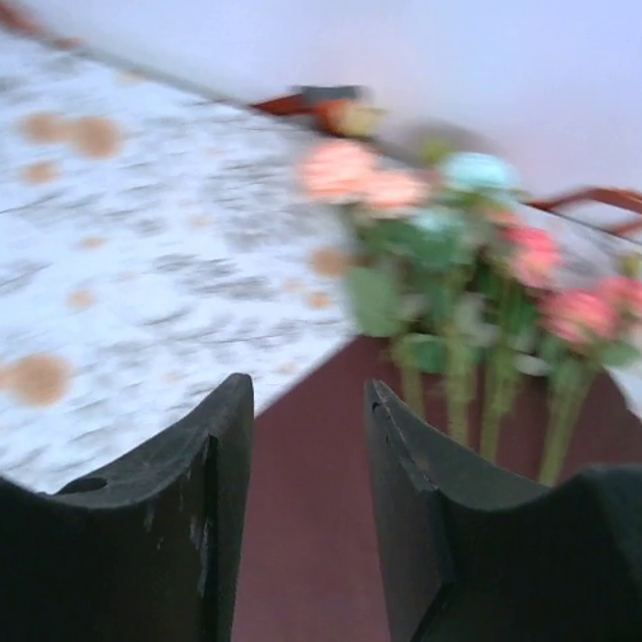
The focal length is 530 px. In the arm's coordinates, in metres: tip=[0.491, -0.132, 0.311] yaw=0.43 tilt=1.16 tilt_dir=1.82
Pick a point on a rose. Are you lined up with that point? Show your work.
Rose: pixel (336, 171)
Where the gripper would land, going straight down: (170, 431)
Error right in the picture ≈ 0.117 m
Error up in the picture ≈ 0.220 m
Picture right, in the arm's axes = (cos(yaw), sin(yaw)) = (cos(0.43), sin(0.43)) = (0.909, 0.417)
Picture up, in the arm's axes = (-sin(yaw), cos(yaw)) = (-0.417, 0.909)
Move = error right × picture right + error up × picture up = 0.117 × (0.909, 0.417) + 0.220 × (-0.417, 0.909) = (0.015, 0.249) m
Target = tip + move = (0.491, -0.132) + (0.015, 0.249) = (0.506, 0.117) m
Length of the move = √(0.015² + 0.249²) = 0.249 m
Lined up (within 0.02 m)? 0.249 ≥ 0.02, so no
